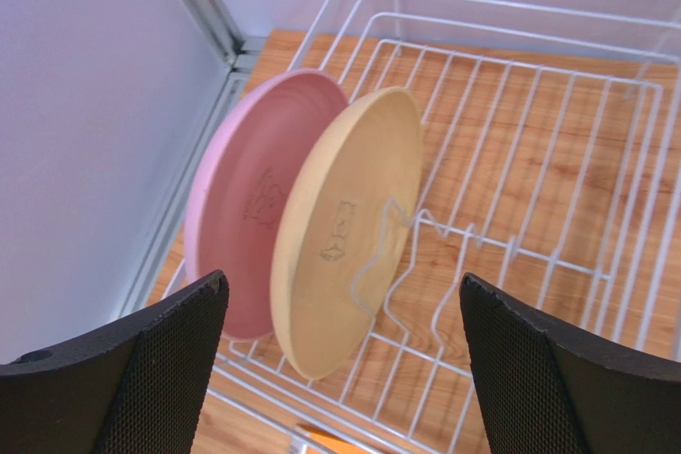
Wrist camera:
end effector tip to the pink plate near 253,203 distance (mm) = 129
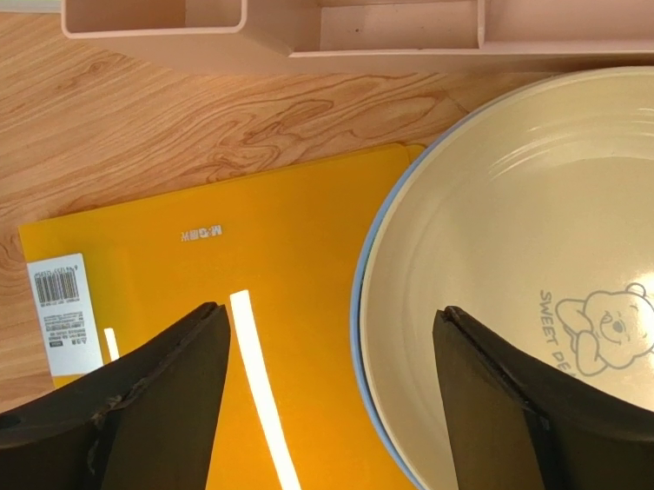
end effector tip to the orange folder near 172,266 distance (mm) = 185
